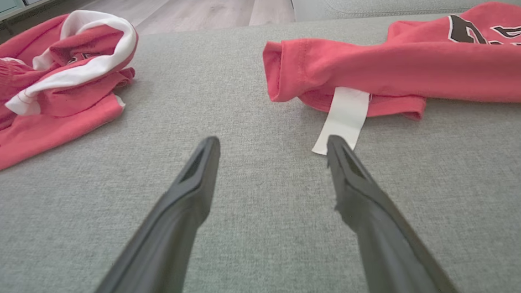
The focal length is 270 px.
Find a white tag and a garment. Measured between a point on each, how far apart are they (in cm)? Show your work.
White tag: pixel (344, 119), depth ~ 19.6 cm
Garment: pixel (27, 98), depth ~ 20.2 cm
Gap across the image ~ 24.2 cm
Depth gap = 20.2 - 19.6 = 0.6 cm
Distance = sqrt(gap across the image**2 + depth gap**2) = sqrt(24.2**2 + 0.6**2) = 24.2 cm
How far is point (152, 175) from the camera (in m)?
0.178
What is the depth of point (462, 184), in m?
0.156
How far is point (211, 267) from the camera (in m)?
0.135
